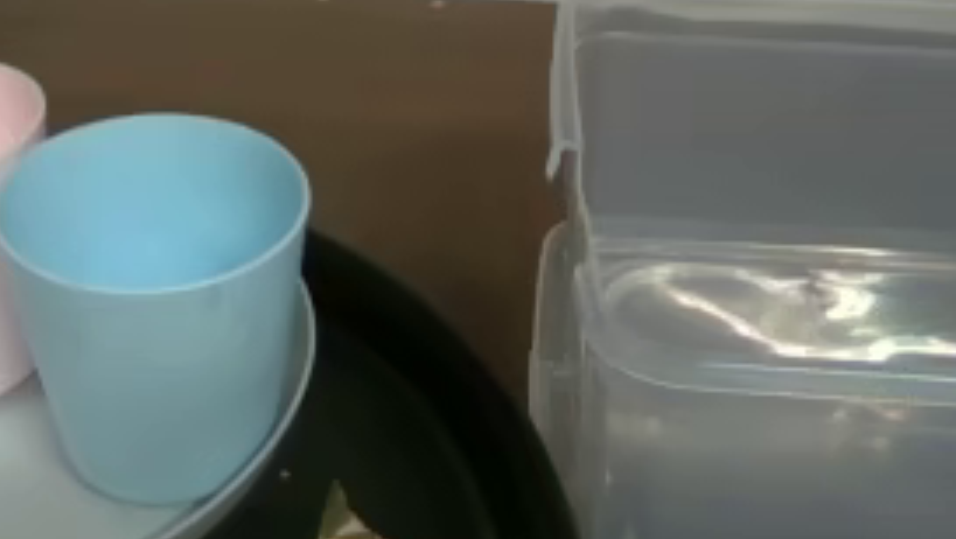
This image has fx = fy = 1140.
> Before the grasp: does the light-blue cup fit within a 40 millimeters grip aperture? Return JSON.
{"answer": false}
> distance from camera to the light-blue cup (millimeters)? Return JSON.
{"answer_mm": 327}
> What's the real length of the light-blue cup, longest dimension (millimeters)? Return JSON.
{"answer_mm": 105}
